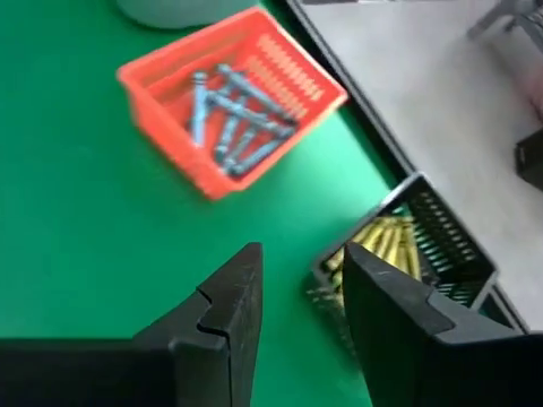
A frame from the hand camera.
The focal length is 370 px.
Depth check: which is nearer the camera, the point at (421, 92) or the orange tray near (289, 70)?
orange tray near (289, 70)
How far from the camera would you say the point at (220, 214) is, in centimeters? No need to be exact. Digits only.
29
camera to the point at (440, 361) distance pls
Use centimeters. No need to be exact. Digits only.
6
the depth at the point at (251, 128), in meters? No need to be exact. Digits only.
0.32
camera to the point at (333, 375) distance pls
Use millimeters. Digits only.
274
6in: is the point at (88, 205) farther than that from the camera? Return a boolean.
True
